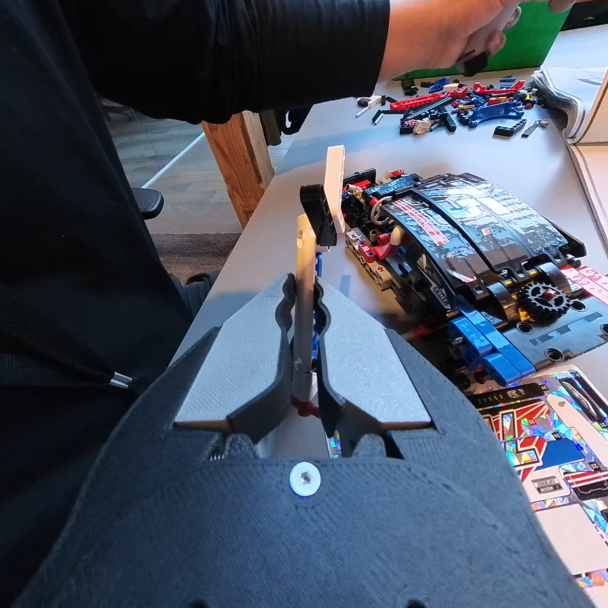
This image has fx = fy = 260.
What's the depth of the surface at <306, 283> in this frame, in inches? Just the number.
5.0
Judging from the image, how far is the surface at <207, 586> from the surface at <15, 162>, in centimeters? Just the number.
21.9
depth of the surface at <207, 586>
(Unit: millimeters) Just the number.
38
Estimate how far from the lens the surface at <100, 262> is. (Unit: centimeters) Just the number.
19.9
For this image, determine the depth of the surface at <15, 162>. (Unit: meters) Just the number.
0.144
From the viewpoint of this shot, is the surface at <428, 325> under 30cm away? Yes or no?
Yes.
